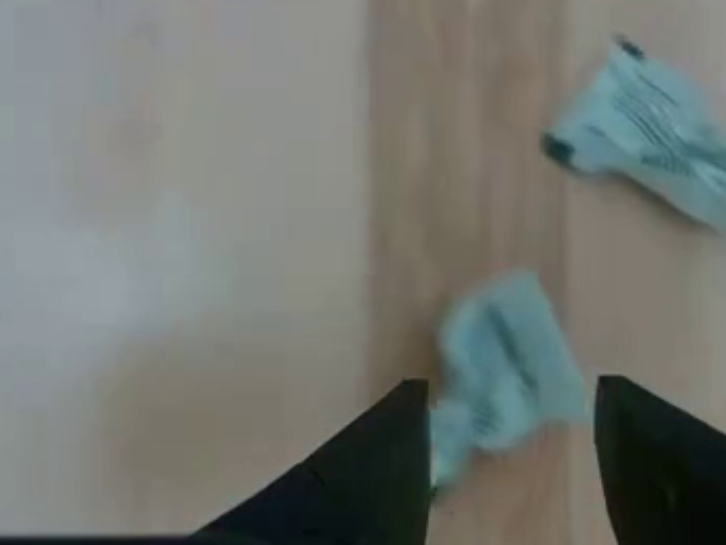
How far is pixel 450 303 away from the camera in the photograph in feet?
0.497

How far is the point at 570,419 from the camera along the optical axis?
152 mm

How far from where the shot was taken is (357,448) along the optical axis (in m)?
0.077

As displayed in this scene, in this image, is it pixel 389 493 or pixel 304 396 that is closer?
pixel 389 493

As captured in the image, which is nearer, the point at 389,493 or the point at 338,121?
the point at 389,493

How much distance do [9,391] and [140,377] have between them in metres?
0.025

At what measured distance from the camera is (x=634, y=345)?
15.4 centimetres

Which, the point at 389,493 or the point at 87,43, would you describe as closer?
the point at 389,493

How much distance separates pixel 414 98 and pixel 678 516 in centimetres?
10.7

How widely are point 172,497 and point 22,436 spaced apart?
32 millimetres

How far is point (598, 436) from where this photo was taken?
10.1cm

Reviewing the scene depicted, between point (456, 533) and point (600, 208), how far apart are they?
81 millimetres

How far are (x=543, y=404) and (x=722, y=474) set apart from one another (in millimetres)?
82

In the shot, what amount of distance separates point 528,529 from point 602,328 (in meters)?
0.049

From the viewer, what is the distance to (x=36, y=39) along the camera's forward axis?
0.487 feet

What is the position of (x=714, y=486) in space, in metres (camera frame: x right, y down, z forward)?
(0.036, 0.022, 0.065)

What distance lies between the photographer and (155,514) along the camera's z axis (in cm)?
14.7

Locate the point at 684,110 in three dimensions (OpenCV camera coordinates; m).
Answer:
(0.076, -0.038, 0.153)

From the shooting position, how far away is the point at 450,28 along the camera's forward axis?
15.3cm

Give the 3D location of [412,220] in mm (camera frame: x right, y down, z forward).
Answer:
(11, -11, 152)

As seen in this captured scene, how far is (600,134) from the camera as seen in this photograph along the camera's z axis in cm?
15.2
